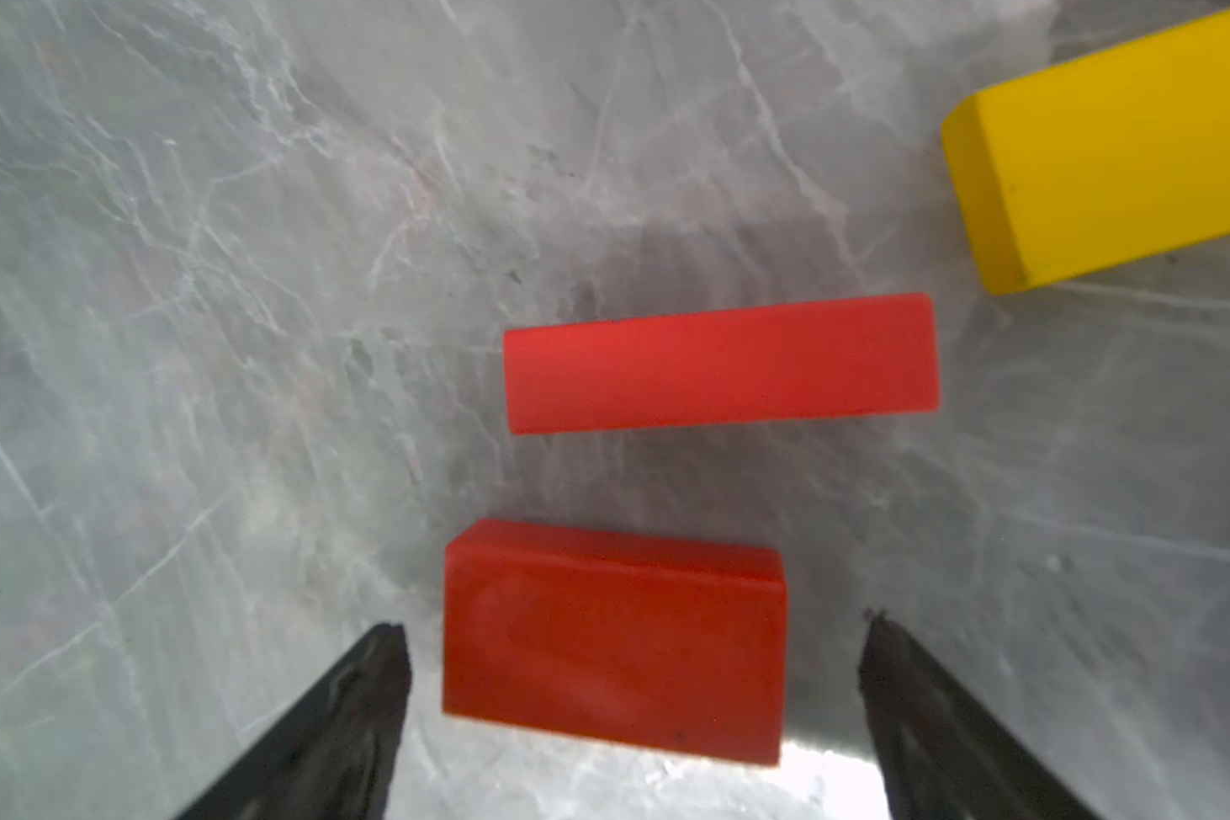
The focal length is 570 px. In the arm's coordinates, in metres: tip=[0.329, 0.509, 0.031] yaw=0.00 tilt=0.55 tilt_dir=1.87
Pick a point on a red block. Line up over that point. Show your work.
Red block: at (615, 641)
Spot straight below the gripper: (617, 657)
Error right in the image ≈ -0.001 m
Error up in the image ≈ 0.002 m
Image right, in the arm's axes = (cos(yaw), sin(yaw)) = (cos(0.00), sin(0.00)) = (1.000, 0.000)
Image up, in the arm's axes = (-sin(yaw), cos(yaw)) = (0.000, 1.000)
Move = error right * image right + error up * image up = -0.001 * (1.000, 0.000) + 0.002 * (0.000, 1.000) = (-0.001, 0.002) m
New position = tip + move = (0.329, 0.509) + (-0.001, 0.002) = (0.328, 0.511) m
Length of the move = sqrt((-0.001)^2 + 0.002^2) = 0.002 m
Already lined up (within 0.02 m)? 0.002 < 0.02, so yes
